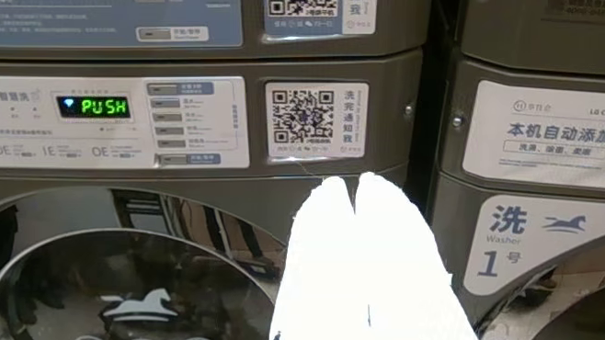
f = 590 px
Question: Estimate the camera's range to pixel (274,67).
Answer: Depth: 57.2 cm.

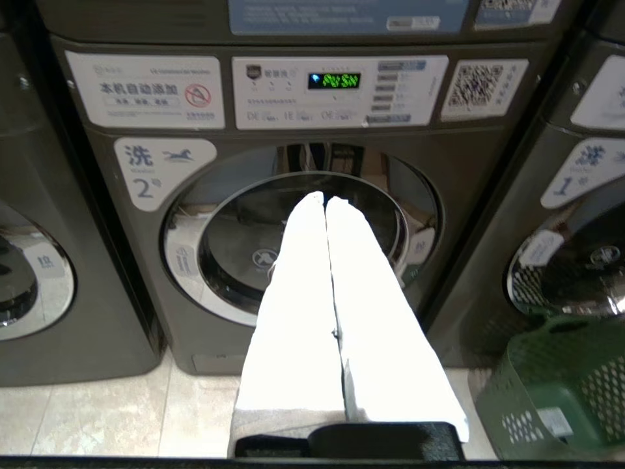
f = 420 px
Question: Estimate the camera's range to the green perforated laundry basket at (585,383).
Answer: Depth: 127.0 cm.

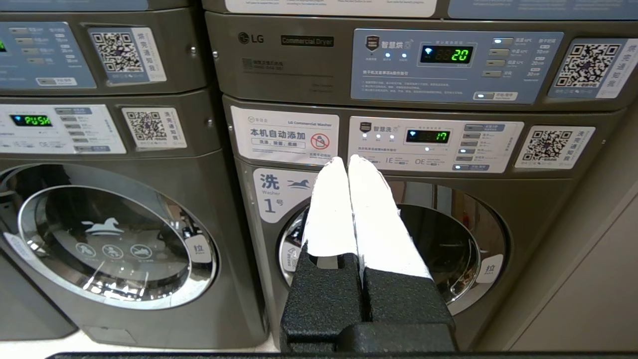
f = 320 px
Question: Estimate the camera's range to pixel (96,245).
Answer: Depth: 83.1 cm.

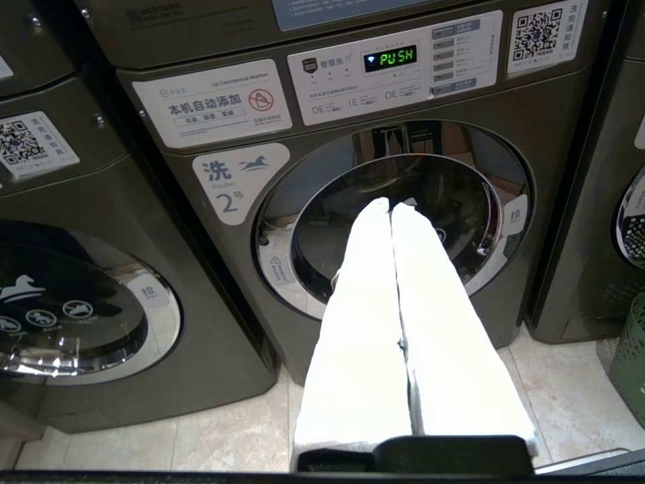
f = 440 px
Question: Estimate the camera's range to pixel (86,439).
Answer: Depth: 131.2 cm.

